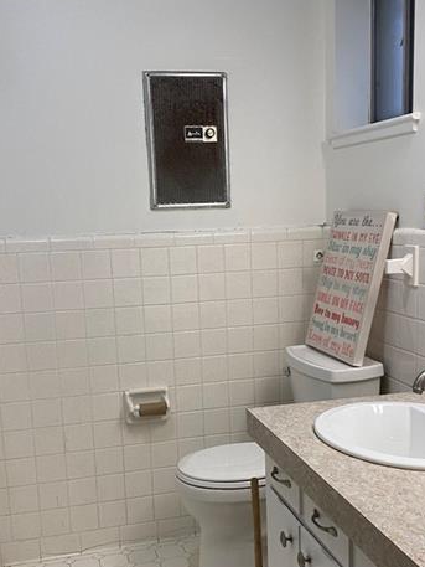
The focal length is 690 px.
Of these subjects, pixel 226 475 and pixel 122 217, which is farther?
pixel 122 217

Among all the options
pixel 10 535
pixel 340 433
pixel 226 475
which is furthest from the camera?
pixel 10 535

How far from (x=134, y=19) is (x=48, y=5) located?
12.0 inches

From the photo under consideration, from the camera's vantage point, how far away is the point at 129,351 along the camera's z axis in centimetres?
272

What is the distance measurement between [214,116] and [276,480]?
1528 mm

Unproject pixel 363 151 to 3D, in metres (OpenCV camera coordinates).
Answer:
(0.54, -0.47, 2.52)

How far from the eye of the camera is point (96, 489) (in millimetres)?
2731

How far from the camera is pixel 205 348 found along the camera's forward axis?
2795 millimetres

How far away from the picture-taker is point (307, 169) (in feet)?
9.39

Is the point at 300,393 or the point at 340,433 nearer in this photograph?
the point at 340,433

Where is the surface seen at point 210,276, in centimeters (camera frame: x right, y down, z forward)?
(-1, -3, 277)

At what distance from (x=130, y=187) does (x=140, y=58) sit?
0.47 m

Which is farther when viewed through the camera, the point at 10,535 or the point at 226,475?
the point at 10,535

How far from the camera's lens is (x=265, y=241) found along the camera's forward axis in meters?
2.82

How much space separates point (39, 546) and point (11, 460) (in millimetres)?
377

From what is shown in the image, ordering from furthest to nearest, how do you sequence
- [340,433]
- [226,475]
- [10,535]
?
1. [10,535]
2. [226,475]
3. [340,433]

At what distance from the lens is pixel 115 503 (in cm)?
276

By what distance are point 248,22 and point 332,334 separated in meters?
1.24

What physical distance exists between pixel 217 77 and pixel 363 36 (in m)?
0.59

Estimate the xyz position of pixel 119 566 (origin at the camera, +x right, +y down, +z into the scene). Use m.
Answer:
(-0.36, 1.10, 2.62)

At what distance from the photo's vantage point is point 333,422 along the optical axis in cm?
170

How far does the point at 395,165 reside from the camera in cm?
230

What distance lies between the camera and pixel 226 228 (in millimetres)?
2779
